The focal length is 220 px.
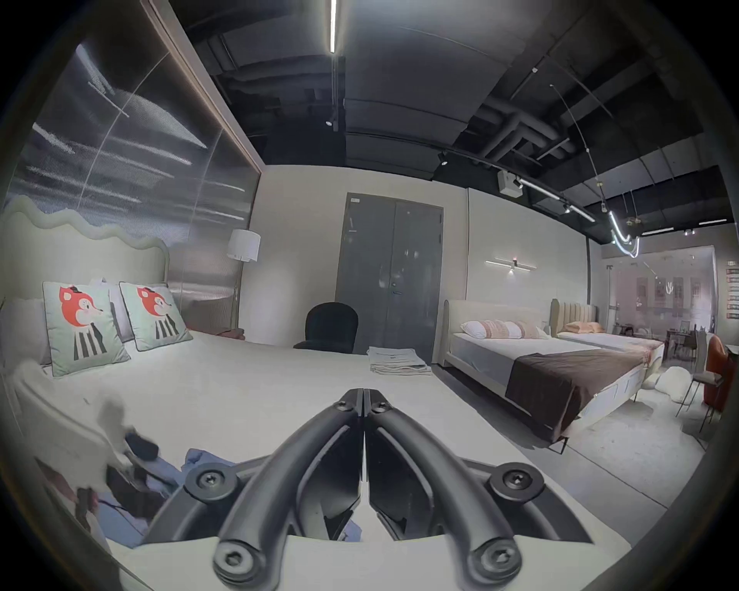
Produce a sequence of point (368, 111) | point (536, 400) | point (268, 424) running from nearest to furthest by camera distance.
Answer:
point (268, 424) < point (536, 400) < point (368, 111)

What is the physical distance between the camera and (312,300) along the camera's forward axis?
2811mm

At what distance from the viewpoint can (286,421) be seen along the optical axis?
511mm

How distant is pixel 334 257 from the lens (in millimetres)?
2854

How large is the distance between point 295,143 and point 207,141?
5.600ft

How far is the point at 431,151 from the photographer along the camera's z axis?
230.0 cm

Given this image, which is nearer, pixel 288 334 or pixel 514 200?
pixel 288 334

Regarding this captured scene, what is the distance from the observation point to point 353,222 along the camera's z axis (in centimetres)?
288.1

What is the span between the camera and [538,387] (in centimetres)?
112.2

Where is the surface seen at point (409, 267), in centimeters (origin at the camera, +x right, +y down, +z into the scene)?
(55.4, -40.8, 296.9)

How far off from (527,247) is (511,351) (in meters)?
2.546

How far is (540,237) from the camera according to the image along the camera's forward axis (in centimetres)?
318.7

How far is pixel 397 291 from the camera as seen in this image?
116.31 inches

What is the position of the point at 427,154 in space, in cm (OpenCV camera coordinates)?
(74.4, -183.5, 236.8)

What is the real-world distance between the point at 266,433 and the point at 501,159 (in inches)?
183.59

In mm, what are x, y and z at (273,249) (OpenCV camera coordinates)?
(-1300, -647, 2748)

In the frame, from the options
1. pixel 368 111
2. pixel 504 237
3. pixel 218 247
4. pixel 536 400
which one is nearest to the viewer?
pixel 536 400

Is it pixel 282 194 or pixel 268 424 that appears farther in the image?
pixel 282 194

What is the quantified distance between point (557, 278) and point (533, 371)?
3309mm

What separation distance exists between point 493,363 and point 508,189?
298.0 cm

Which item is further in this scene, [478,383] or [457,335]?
[457,335]

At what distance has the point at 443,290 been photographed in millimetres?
3017

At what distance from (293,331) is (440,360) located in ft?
6.781
